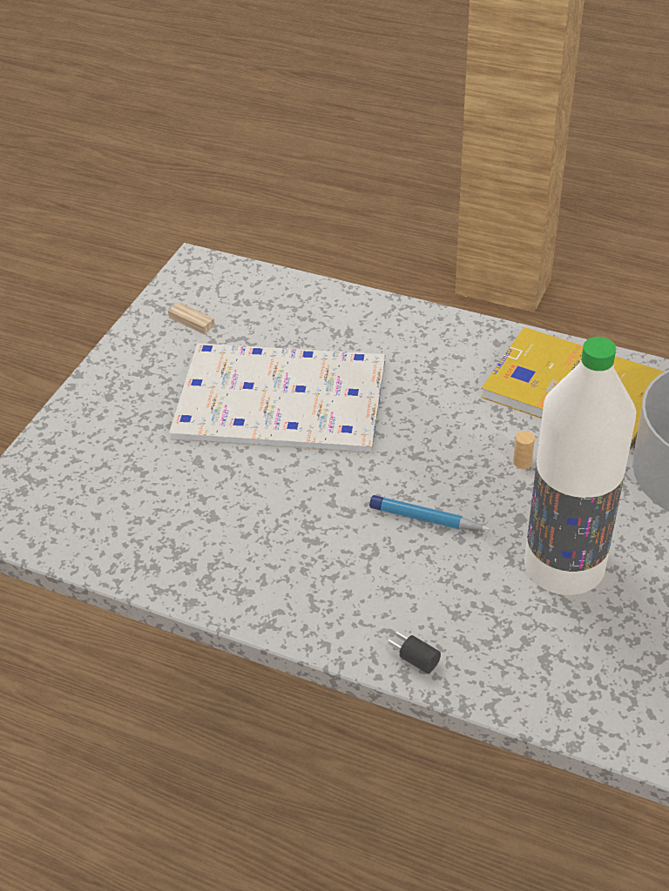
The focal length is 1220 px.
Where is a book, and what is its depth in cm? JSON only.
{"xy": [280, 398], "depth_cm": 152.5}
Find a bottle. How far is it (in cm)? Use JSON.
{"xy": [579, 473], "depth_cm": 117.7}
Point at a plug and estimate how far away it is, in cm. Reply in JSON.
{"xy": [417, 653], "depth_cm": 123.5}
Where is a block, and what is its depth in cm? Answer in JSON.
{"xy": [191, 318], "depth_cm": 164.0}
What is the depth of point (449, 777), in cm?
214.9
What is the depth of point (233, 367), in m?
1.569
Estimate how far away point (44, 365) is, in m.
2.962
